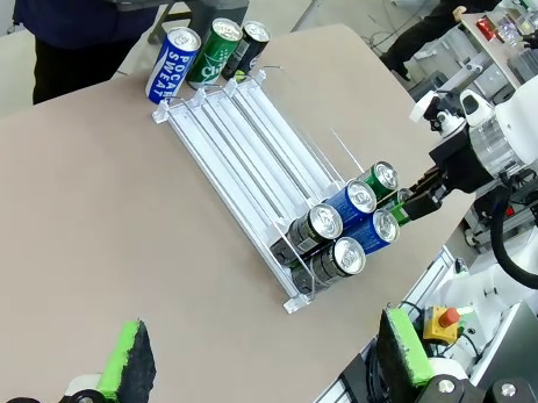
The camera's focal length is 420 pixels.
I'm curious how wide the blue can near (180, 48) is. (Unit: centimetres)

5.0 cm

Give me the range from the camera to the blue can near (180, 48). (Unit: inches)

22.7 in

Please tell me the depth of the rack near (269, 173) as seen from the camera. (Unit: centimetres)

69.9 cm

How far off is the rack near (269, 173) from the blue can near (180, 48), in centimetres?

25.2 cm

